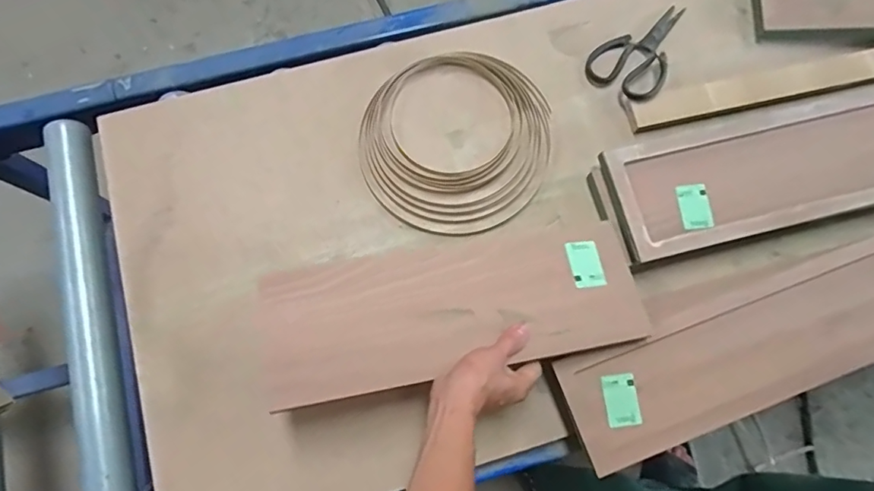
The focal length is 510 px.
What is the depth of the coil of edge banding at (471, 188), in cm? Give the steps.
Opposite edges: (358, 143), (550, 143)
True size ≈ 27.1 cm
Size in the image = 550 - 358 = 192 px
Depth = focal length × true size / size in the image = 510 × 27.1 / 192 = 72.0 cm
